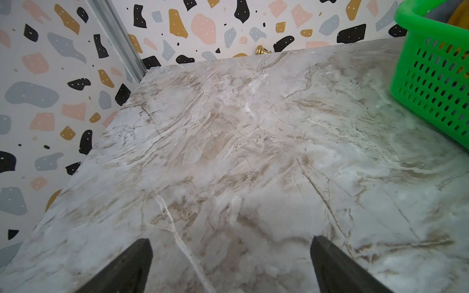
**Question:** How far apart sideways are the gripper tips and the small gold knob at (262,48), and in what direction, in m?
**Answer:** From here, 0.074 m right.

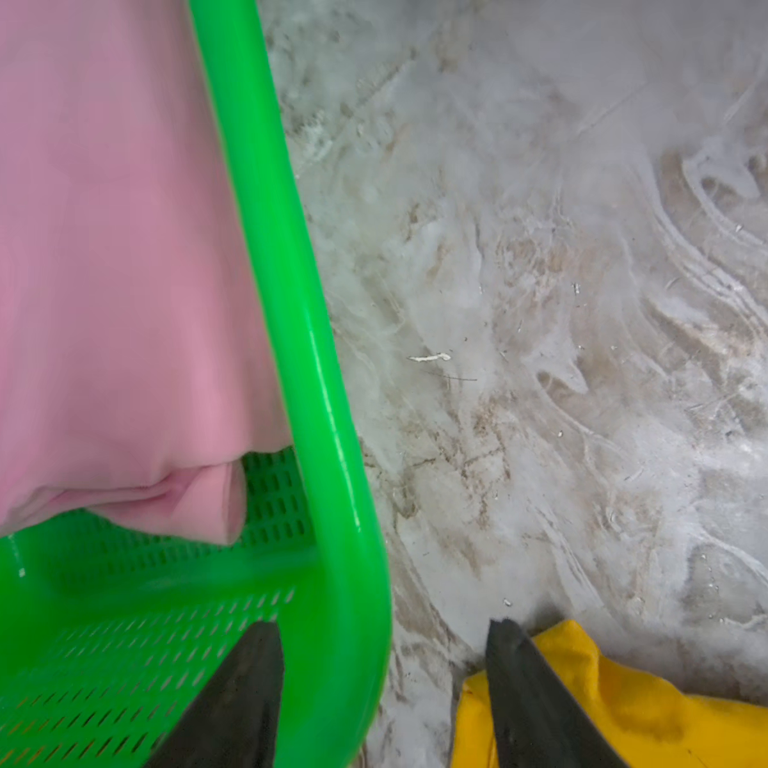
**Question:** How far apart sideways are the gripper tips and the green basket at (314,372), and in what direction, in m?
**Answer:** From here, 0.019 m left.

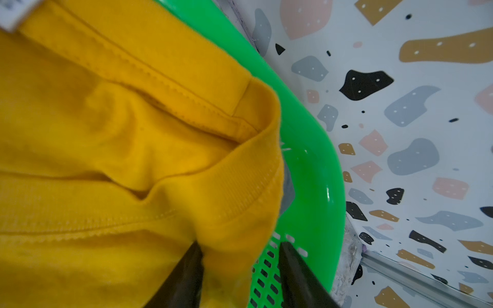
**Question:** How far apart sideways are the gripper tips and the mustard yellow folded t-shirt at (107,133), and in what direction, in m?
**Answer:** From here, 0.059 m left.

